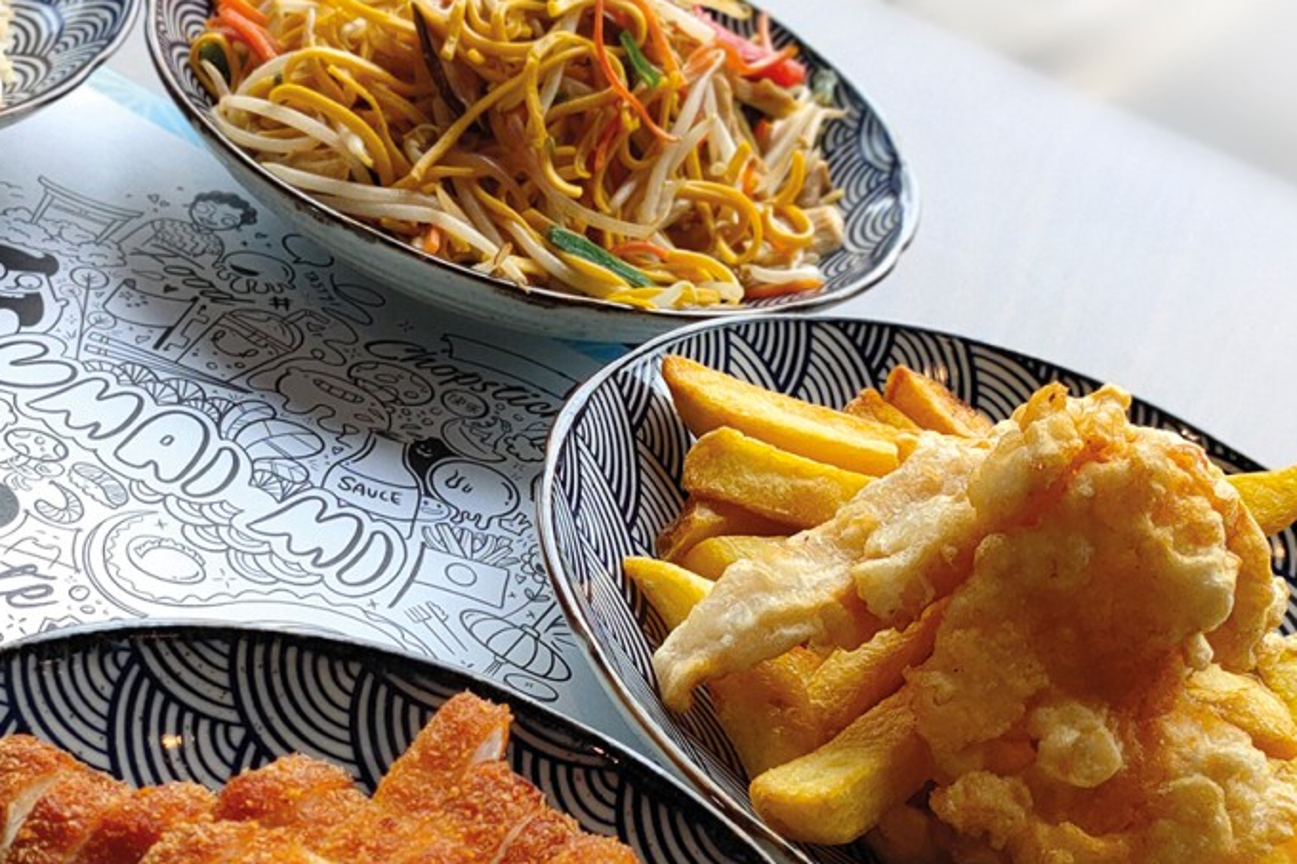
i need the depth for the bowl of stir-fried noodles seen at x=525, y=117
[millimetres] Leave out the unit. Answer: 776
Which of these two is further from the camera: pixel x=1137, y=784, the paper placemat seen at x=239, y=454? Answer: paper placemat seen at x=239, y=454
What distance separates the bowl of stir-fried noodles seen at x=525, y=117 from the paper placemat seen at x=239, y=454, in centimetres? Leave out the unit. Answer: 15.0
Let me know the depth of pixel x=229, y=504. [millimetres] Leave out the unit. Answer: 675
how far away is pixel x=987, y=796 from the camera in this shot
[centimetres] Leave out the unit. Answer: 56.1
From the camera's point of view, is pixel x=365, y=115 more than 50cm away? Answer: Yes
